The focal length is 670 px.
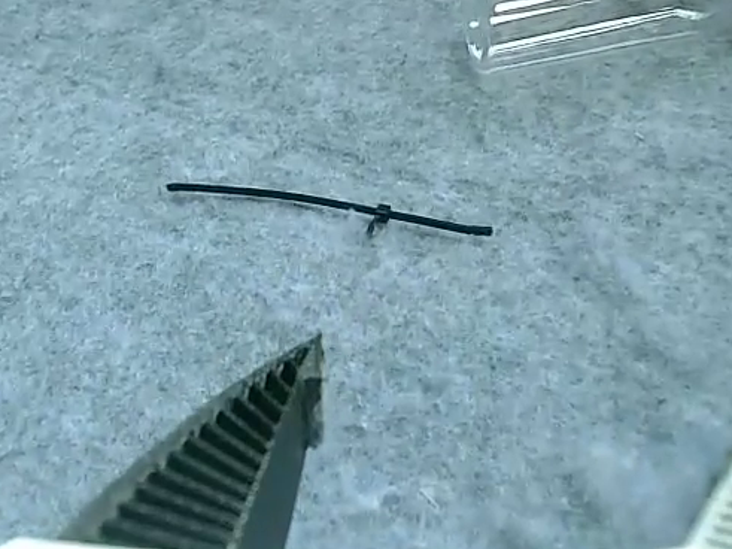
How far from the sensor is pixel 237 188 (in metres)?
0.225

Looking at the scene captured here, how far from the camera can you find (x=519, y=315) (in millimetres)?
193

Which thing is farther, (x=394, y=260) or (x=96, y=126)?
(x=96, y=126)

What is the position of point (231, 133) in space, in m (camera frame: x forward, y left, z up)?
(0.240, 0.048, 0.051)

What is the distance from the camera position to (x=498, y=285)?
0.651 feet

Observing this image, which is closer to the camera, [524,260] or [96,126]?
[524,260]

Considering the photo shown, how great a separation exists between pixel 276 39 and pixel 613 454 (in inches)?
7.52

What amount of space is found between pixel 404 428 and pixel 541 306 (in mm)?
53

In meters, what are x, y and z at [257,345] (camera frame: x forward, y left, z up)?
(0.197, 0.032, -0.021)

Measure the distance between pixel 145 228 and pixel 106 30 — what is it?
0.107m

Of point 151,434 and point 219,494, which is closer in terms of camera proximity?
point 219,494

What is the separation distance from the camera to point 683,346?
184mm

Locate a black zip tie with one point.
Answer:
[328, 205]

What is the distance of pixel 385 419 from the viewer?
7.16 inches

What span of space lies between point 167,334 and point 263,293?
31 millimetres

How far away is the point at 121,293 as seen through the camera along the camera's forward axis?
0.211 m

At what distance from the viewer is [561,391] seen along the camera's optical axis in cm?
18.1

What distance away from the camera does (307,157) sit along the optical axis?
9.09 inches
